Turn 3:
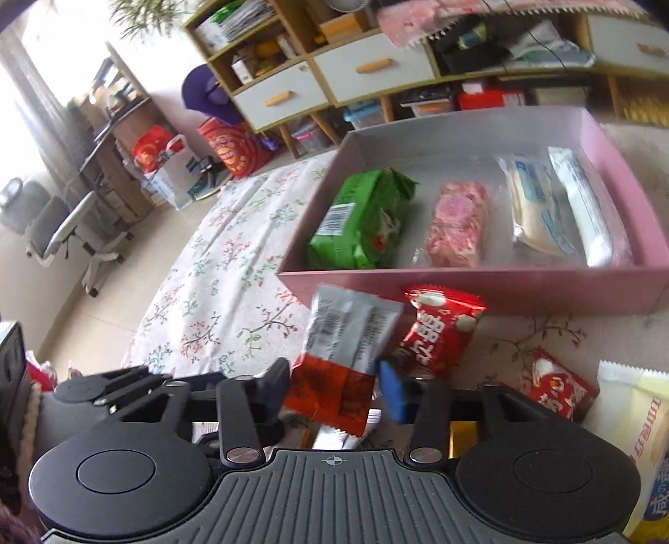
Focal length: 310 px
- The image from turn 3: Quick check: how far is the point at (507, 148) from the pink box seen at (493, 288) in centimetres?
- 18.8 cm.
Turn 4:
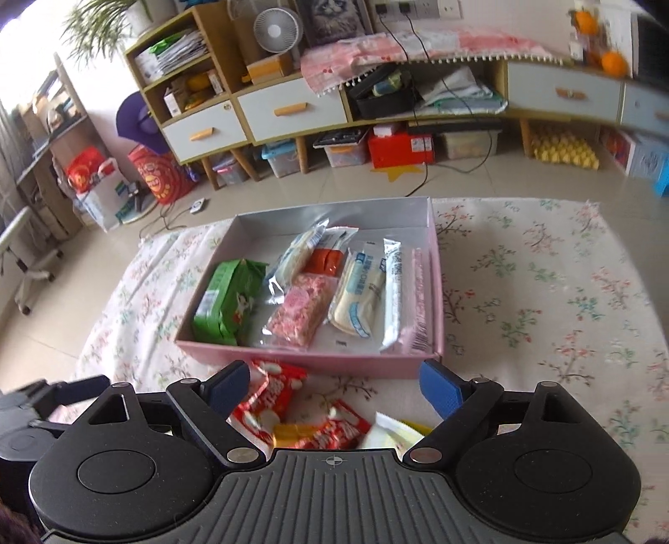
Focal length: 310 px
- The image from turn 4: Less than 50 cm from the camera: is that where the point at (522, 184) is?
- No.
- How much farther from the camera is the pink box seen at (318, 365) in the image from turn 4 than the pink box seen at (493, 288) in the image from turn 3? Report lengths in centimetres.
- 10.1 cm.
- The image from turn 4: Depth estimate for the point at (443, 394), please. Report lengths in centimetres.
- 10.4 cm.
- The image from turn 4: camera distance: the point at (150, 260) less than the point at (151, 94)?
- Yes.
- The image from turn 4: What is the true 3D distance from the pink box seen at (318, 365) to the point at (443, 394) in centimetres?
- 15.5 cm.
